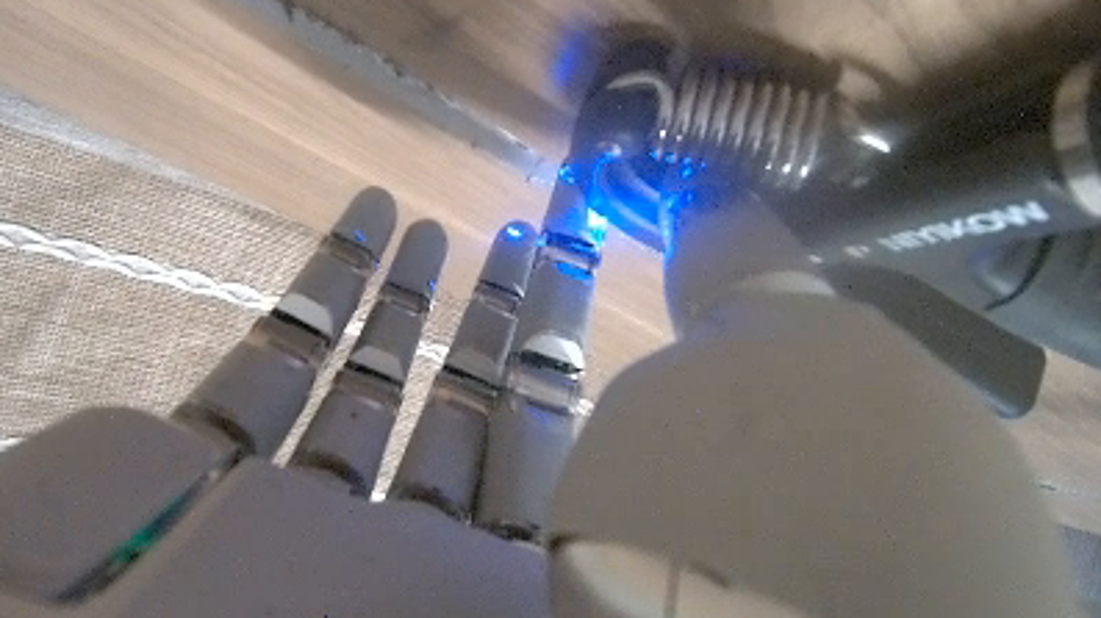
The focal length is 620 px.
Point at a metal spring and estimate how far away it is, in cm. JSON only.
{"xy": [744, 120], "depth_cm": 10.3}
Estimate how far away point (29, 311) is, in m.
0.335
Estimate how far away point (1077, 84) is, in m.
0.085
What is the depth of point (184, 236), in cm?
36.7
